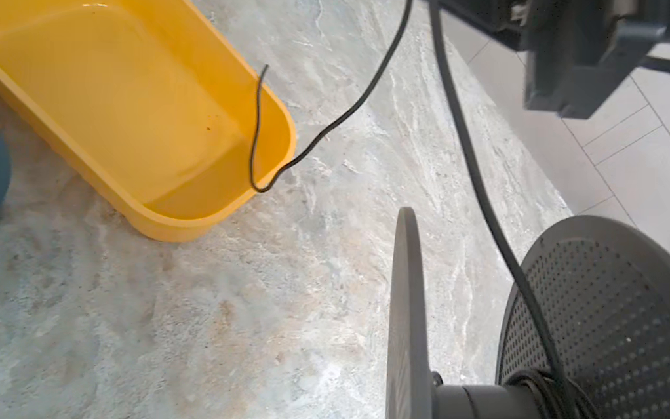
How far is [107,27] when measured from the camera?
461mm

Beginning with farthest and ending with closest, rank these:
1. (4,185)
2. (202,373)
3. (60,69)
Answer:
(60,69)
(202,373)
(4,185)

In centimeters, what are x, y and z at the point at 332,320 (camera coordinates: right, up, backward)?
(0.0, -10.5, -44.2)

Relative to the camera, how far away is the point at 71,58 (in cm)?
43.4

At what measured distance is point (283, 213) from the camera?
0.467 meters

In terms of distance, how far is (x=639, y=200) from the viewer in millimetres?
685

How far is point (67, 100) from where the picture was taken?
0.418m

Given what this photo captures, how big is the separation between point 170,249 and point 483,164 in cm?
44.5

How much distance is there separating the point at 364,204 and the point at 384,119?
13.0 centimetres

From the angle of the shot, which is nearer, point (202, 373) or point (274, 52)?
point (202, 373)

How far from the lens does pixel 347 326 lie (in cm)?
44.7

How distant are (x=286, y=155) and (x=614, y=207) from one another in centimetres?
62.4

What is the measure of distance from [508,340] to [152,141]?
36.6cm

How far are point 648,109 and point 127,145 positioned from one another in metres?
0.700

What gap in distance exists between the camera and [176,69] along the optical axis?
0.475 metres

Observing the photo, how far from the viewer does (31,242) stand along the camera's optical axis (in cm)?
36.9

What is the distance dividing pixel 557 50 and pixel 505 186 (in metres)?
0.523

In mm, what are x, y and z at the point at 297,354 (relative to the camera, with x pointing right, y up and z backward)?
(-31, -127, -415)

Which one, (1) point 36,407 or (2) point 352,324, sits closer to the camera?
(1) point 36,407

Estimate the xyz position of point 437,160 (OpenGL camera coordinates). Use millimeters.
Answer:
(145, 62, -600)

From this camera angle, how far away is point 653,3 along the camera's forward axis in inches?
4.64

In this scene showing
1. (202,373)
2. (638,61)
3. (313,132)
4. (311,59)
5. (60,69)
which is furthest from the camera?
(311,59)

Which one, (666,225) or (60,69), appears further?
(666,225)
